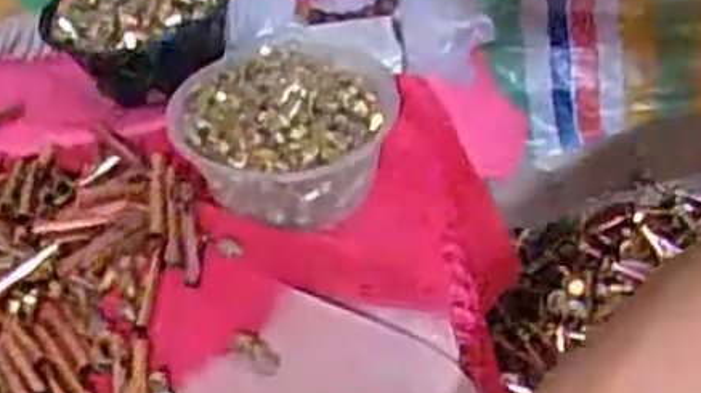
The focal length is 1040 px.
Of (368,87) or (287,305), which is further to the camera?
(368,87)

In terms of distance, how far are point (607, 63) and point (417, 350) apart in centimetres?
55.1

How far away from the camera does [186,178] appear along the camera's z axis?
0.810 meters

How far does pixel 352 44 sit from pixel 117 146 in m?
0.205

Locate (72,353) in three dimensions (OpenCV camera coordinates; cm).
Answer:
(-17.6, 10.0, 70.0)

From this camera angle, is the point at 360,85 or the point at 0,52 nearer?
the point at 360,85

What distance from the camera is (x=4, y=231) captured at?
75.4cm

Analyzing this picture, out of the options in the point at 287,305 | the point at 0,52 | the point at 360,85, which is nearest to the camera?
the point at 287,305

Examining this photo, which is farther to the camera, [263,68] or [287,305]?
[263,68]

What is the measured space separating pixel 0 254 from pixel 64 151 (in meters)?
0.125

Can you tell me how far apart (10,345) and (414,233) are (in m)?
0.279

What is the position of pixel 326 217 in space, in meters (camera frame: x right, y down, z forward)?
(-0.016, 0.015, 0.757)

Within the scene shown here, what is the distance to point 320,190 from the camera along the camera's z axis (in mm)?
732

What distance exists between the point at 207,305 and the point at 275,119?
0.444 feet

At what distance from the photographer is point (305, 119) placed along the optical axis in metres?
0.731

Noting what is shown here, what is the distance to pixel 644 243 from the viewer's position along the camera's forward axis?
1.176 meters

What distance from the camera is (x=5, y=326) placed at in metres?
0.715

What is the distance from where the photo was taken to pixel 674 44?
110.6 centimetres

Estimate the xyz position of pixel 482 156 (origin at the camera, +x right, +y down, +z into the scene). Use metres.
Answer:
(0.148, -0.045, 1.164)

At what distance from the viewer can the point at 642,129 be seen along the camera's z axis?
1164 millimetres

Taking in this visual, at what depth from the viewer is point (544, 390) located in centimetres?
43.5

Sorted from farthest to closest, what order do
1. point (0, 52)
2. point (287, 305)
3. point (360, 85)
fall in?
point (0, 52) > point (360, 85) > point (287, 305)

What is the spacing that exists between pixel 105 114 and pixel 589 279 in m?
0.551
